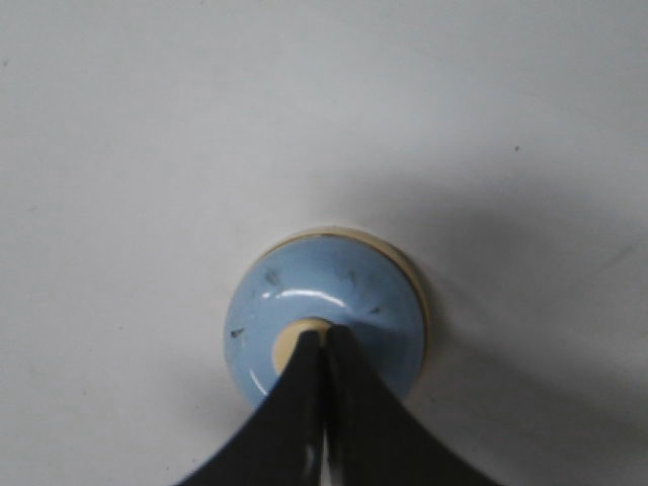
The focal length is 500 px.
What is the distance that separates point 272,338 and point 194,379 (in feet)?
0.198

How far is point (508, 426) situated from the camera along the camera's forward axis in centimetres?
16.1

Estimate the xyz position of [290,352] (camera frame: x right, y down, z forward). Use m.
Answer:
(-0.008, 0.031, 0.125)

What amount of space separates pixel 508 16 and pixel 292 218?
9.1 cm

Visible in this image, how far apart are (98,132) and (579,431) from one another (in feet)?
0.613

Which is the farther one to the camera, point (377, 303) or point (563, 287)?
point (563, 287)

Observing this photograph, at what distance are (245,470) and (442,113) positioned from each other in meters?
0.125

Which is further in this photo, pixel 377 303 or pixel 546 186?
pixel 546 186

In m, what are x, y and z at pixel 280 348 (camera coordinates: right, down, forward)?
(-0.010, 0.030, 0.126)

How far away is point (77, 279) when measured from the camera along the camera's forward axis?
0.585ft

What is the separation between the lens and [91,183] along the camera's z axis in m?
0.176

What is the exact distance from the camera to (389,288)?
0.135 meters

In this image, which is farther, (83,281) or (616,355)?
(83,281)

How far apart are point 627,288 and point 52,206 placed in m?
0.192

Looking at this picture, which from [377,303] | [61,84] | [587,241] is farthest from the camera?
[61,84]

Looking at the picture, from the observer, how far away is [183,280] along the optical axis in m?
0.173

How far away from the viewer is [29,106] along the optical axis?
17.7 centimetres

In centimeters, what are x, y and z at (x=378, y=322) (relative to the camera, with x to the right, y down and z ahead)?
(1.5, 2.4, 13.1)

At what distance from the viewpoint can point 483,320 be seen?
16.0 cm

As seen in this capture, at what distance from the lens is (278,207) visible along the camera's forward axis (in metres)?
0.167

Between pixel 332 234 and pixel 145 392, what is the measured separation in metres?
0.088

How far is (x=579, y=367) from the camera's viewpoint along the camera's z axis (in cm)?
15.7

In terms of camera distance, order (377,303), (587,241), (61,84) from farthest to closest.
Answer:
(61,84)
(587,241)
(377,303)
